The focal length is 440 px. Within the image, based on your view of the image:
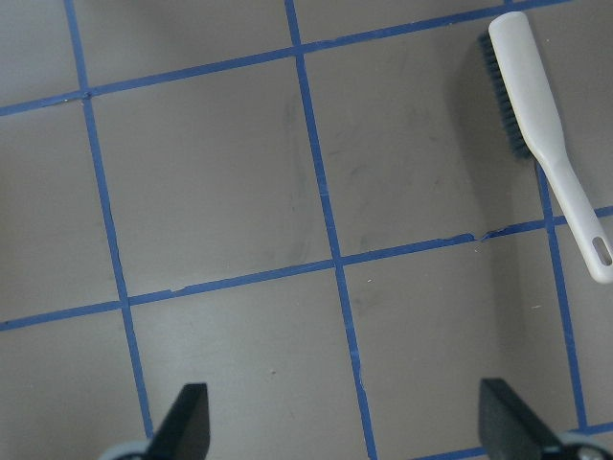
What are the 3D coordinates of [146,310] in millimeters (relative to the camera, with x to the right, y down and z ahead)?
(-188, 94, 501)

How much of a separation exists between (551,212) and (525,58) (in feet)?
0.551

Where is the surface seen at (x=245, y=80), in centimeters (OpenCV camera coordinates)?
(-7.4, -16.3, 49.1)

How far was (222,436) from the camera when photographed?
1.653 ft

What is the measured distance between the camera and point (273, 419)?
1.648 feet

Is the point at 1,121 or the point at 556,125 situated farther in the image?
the point at 1,121

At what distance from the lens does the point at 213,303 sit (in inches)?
19.67

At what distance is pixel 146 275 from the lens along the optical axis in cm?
49.9

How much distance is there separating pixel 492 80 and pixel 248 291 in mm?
358

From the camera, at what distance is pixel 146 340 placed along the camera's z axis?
19.75 inches

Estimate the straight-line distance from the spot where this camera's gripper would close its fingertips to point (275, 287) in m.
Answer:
0.343

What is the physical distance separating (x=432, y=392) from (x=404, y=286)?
124mm

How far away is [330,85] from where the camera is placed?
0.490 meters

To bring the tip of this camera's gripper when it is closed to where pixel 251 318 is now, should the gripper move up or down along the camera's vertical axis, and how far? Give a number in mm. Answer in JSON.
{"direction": "down", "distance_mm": 43}

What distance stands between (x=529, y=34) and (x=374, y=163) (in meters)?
0.199

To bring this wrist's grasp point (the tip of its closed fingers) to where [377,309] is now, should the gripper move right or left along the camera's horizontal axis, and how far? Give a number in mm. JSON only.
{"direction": "right", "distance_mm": 63}

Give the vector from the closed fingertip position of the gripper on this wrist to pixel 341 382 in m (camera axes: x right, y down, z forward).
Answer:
(0.022, 0.116, 0.340)

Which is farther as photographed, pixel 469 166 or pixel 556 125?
pixel 469 166

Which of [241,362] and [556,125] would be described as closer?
[556,125]

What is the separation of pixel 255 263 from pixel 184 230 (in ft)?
0.287

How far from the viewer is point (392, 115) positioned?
490 millimetres

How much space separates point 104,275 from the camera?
1.639 ft

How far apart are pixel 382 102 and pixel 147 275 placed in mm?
327

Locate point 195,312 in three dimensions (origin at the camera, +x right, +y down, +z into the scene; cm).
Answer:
(-13.1, 9.7, 50.0)

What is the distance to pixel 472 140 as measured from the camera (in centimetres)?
48.9
